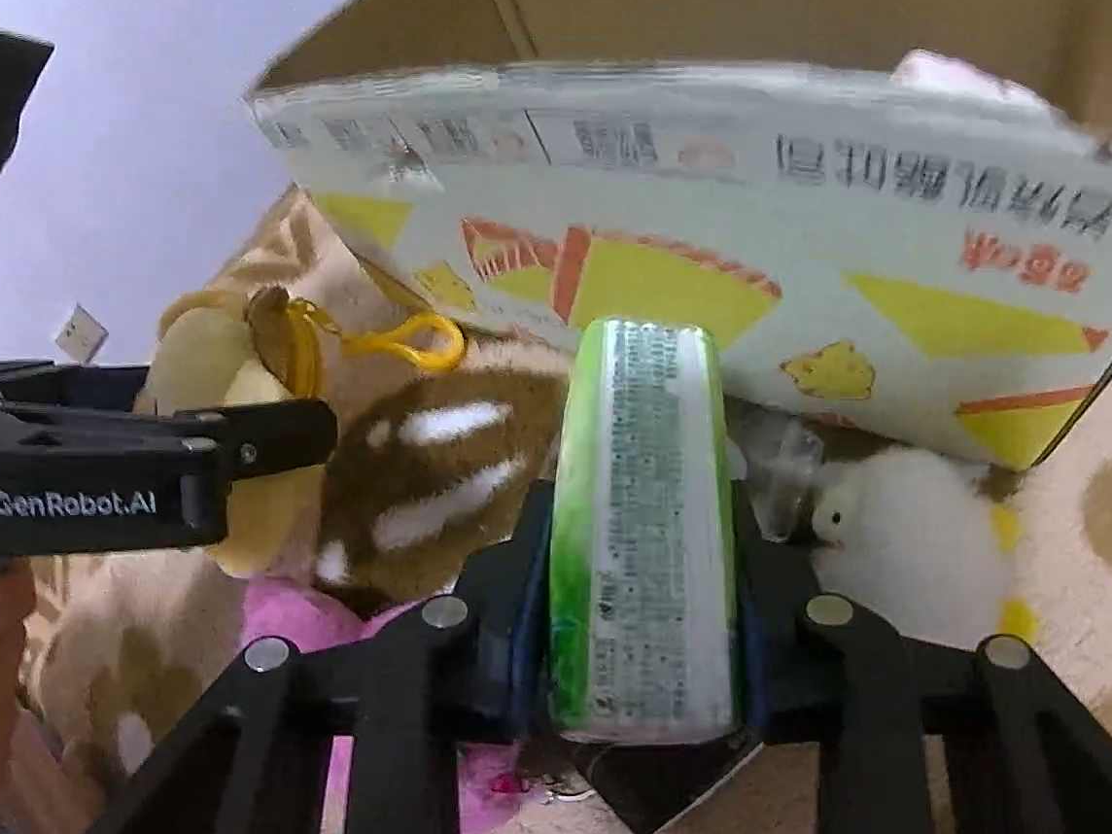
**Measuring x from the photo's centre, increasing to the left, is the open cardboard box @ (735, 206)'s horizontal error positive or negative?
1) negative
2) positive**
1) negative

**To retreat from the open cardboard box @ (735, 206), should a gripper at the image's centre head left or right in the picture?
1) right
2) left**
2) left

**Does moving the pale pink plush leftward, as the camera sees it, eat into the gap between it and the black packet @ (658, 787)?
1) yes
2) no**
1) yes

**To close the gap between the black packet @ (658, 787) and the pale pink plush by moving only the black packet @ (658, 787), which way should the arm slide it in the image, left or right?
1) right
2) left**
1) right

**In a Cartesian frame with y pointing up over the image, would subtracting the y of the black packet @ (658, 787) from the y of the green tissue pack give a negative or positive number?
1) positive
2) negative**
1) positive

**When rendering a z-buffer whose values increase with distance from the camera, which has the smaller value, the green tissue pack or the pale pink plush?
1) the pale pink plush
2) the green tissue pack**
2) the green tissue pack

